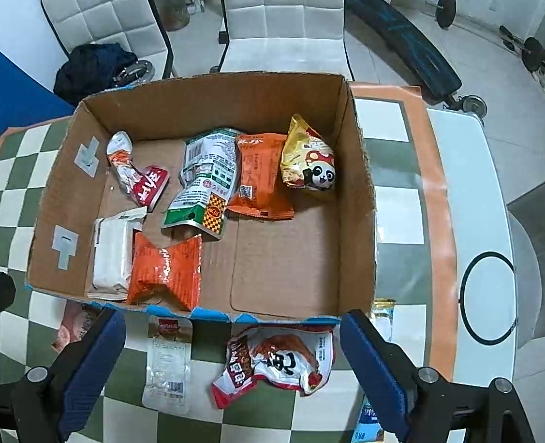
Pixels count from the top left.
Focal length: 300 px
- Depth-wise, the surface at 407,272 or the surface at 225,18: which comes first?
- The surface at 407,272.
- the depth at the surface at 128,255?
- 12.1 inches.
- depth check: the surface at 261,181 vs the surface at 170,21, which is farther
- The surface at 170,21.
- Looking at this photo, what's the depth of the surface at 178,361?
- 11.7 inches.
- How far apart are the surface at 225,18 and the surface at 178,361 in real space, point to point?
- 37.3 inches.
